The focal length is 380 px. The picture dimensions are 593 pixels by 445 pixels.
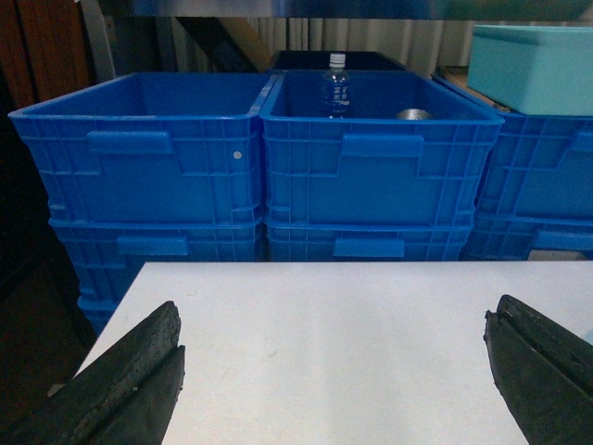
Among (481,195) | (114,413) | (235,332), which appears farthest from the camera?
(481,195)

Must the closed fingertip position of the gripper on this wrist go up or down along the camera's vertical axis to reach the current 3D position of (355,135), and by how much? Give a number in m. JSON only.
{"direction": "up", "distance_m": 0.143}

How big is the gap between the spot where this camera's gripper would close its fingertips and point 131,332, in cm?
5.1

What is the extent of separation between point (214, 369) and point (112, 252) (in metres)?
0.282

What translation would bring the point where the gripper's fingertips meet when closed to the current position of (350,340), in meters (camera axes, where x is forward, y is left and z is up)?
(0.333, -0.044, -0.103)

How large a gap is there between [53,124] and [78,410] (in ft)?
1.677

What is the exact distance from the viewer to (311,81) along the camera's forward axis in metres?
0.823

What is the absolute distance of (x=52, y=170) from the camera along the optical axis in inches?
19.66

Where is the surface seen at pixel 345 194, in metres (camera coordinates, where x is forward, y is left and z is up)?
(0.527, -0.056, 0.052)

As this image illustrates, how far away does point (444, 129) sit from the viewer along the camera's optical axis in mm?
477

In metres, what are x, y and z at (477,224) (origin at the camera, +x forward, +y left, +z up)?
(0.594, -0.274, 0.011)

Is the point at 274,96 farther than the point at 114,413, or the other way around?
the point at 274,96

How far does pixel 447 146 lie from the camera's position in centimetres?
49.1

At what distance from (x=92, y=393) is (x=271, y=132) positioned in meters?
0.438

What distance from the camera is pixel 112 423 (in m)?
0.075

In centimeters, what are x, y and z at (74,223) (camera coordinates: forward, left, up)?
(53.7, 33.0, 1.1)

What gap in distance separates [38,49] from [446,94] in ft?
2.533

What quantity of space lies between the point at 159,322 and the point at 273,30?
195.7cm

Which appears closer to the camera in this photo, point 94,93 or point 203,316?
point 203,316

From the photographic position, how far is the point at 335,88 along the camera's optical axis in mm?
751

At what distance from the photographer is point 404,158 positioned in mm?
497

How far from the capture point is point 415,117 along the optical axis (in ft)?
2.203

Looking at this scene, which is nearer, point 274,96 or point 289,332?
point 289,332

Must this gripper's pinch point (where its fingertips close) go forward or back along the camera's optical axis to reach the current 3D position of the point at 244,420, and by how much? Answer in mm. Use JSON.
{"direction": "forward", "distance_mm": 245}

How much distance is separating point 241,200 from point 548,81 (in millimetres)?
431

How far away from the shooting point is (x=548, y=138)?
20.53 inches

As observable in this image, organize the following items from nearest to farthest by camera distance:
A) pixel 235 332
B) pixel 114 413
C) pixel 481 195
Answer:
pixel 114 413 < pixel 235 332 < pixel 481 195
